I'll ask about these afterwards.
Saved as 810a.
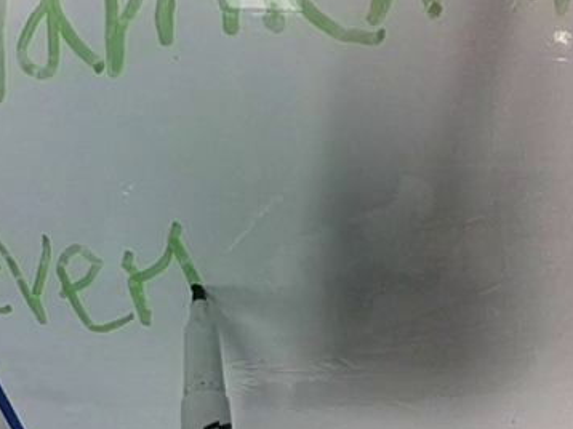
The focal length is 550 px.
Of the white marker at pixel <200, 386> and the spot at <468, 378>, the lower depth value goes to the white marker at pixel <200, 386>.
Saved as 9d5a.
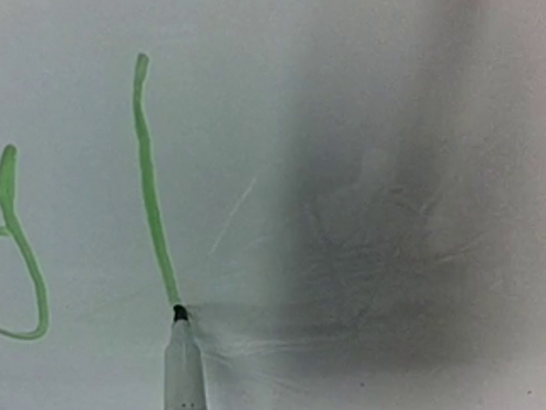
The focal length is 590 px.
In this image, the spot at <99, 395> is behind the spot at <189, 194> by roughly 34mm.
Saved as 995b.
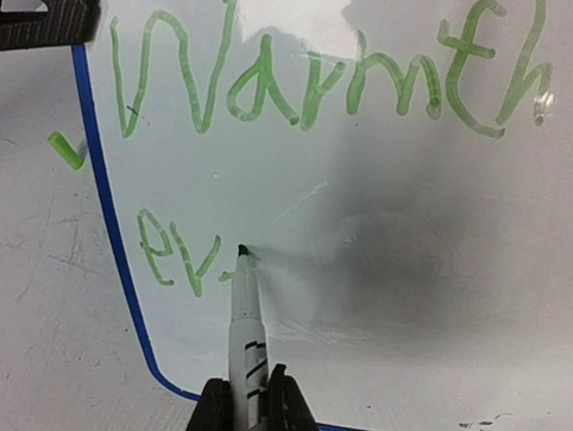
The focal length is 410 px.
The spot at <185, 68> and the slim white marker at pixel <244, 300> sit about 69mm from each other.
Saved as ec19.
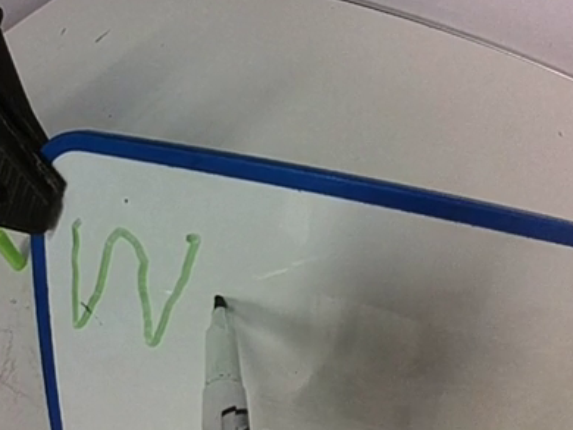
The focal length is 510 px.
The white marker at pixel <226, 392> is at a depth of 105mm.
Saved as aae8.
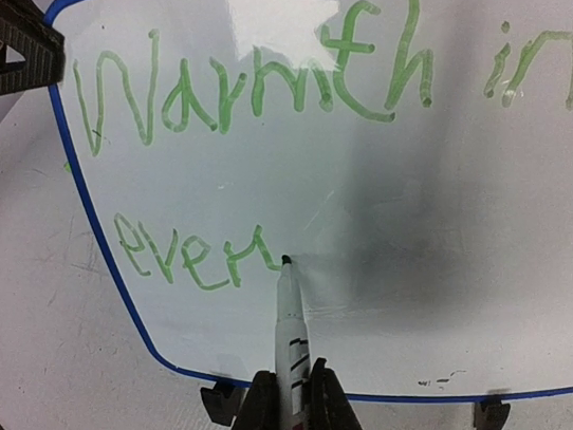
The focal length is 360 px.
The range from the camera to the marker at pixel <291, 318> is 108mm.
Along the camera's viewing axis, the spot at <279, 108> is 112mm out.
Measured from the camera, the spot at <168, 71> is 112mm away.
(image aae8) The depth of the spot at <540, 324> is 134mm.
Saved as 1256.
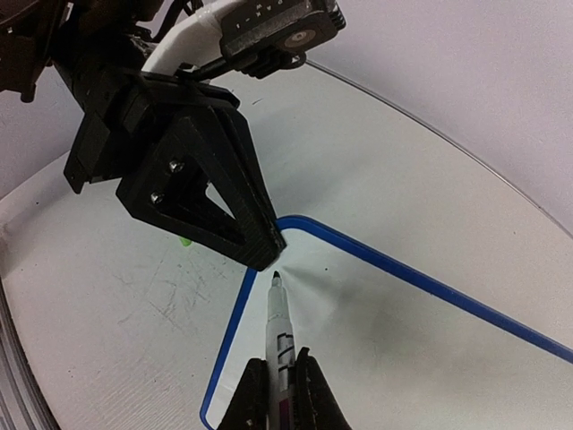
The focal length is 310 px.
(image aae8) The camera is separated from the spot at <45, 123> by 416mm.
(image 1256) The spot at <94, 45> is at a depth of 137mm.
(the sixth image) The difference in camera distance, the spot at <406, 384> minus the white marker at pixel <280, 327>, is 29mm.
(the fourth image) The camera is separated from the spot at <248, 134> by 421mm.
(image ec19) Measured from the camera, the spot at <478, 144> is 411mm away.
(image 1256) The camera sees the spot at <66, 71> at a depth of 145mm.
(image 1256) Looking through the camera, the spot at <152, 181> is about 136mm away.
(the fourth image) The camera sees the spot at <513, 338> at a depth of 123mm.
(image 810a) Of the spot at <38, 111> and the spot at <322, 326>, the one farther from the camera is the spot at <322, 326>.
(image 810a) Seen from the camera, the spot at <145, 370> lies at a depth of 155mm.
